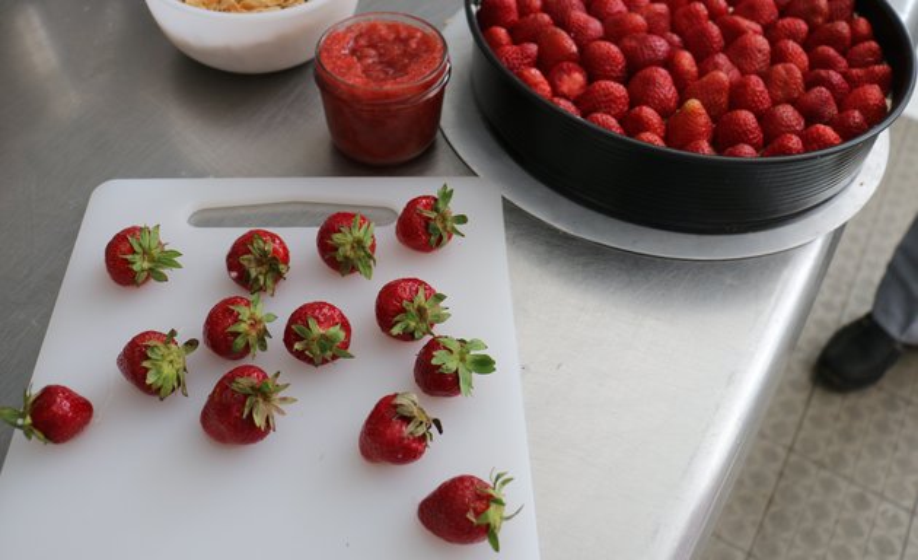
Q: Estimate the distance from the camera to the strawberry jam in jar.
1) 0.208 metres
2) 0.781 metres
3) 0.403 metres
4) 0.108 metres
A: 2
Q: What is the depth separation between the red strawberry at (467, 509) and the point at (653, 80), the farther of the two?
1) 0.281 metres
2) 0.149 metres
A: 2
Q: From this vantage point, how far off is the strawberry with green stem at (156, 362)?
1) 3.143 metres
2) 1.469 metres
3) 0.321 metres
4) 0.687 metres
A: 4
